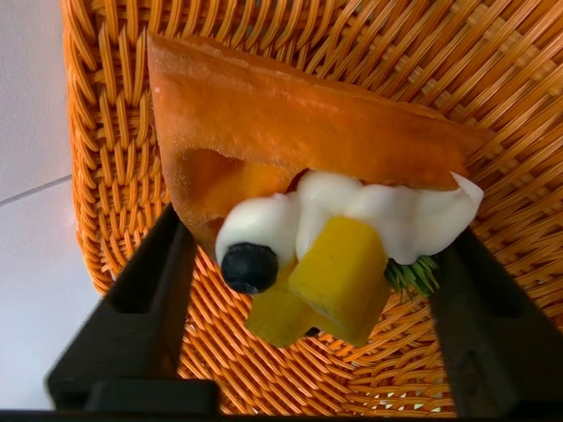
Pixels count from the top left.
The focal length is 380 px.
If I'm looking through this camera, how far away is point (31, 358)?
327 millimetres
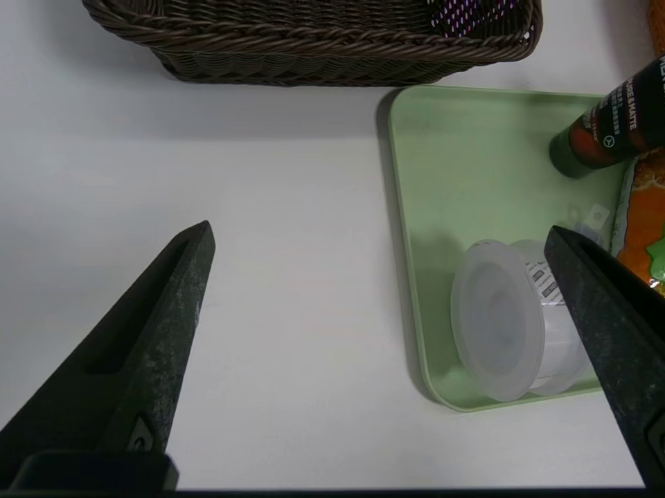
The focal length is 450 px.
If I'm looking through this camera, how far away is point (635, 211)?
381 millimetres
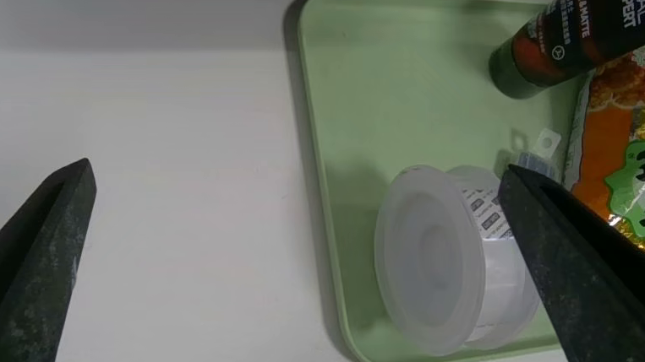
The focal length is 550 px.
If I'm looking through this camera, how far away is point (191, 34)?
368 millimetres
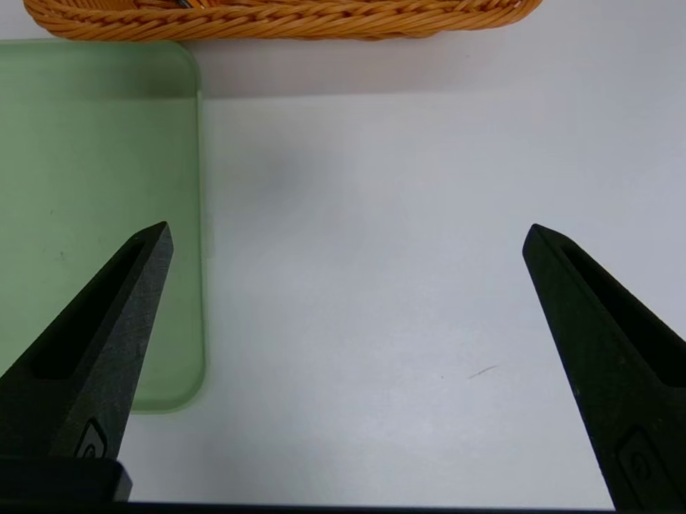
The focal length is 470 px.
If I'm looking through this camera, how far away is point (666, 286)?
355 millimetres
